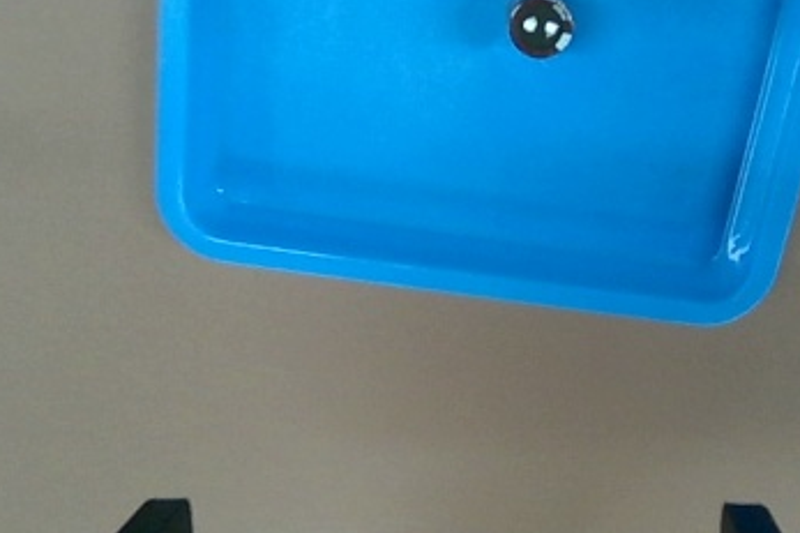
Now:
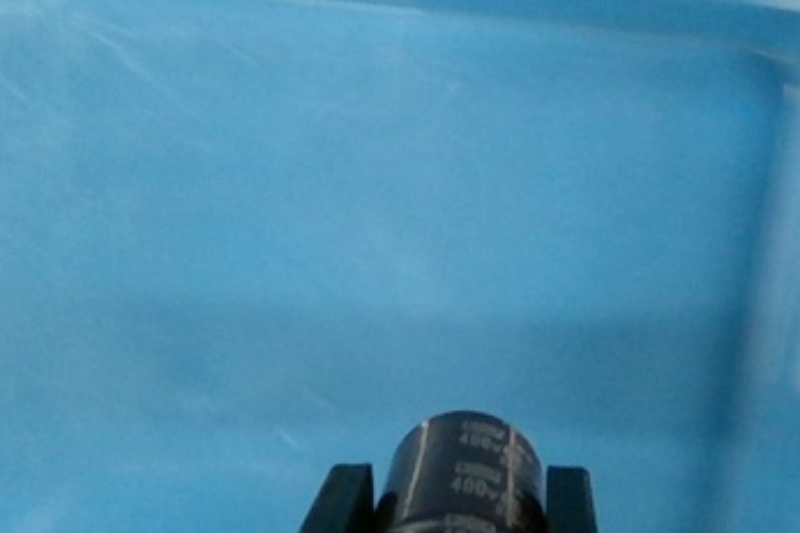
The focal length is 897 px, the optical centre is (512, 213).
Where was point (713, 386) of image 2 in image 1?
[758, 43]
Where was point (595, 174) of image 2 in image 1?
out of view
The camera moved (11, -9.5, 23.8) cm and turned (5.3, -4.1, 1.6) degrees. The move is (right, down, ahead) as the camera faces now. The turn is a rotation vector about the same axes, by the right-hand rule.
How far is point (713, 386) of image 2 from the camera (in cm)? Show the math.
In image 1: (758, 43)
Lens distortion: small
Without the rotation = (758, 43) rotated by (-5.3, 4.1, -1.6) degrees = (821, 117)
Disparity in y = 117 - 386 = -269 px
Pixels from centre = 117 - 213 = -96 px
Depth = (focal length · move down - pixels from centre · move ahead) / disparity = (897 · (-9.5) - (-96) · 23.8) / (-269) = (-8521.5 - (-2284.8)) / (-269) = -6236.7 / (-269) = 23.2 cm
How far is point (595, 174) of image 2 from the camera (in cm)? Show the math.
In image 1: out of view, so can't triangulate
Estimated depth ≈ 22.0 cm
